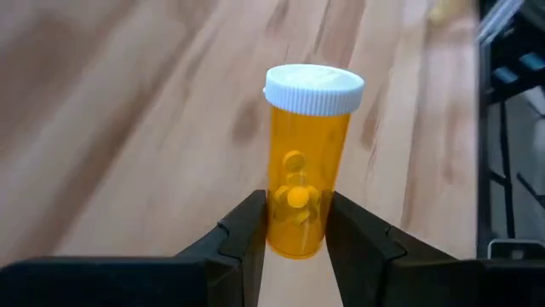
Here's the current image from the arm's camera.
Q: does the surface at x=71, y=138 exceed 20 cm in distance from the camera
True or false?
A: False.
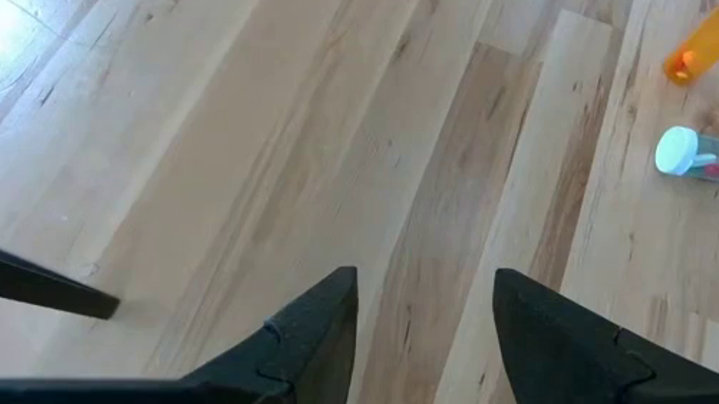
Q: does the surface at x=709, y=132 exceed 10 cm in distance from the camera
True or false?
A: True.
